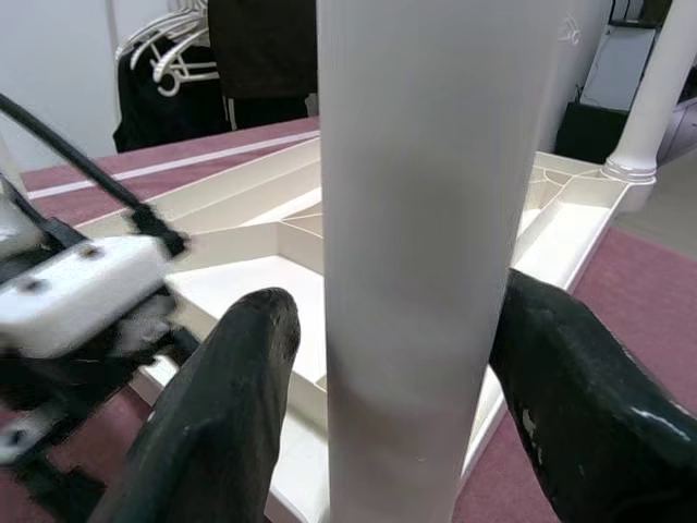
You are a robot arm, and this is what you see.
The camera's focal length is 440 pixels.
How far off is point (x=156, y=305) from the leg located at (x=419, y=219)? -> 94 millimeters.
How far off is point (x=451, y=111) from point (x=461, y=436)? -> 65 millimeters.
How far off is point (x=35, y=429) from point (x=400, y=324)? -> 120 millimeters.
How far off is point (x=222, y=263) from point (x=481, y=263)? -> 276 millimeters.
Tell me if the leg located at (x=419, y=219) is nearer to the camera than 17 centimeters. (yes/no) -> Yes.
